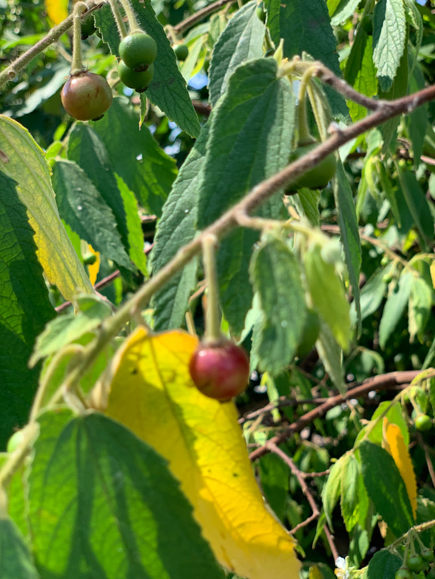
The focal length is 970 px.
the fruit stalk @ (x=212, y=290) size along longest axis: 2.3 centimetres
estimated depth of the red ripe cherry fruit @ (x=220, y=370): 20.9 centimetres
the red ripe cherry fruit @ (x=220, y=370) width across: 1.3 centimetres
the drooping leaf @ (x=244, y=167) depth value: 25.1 centimetres
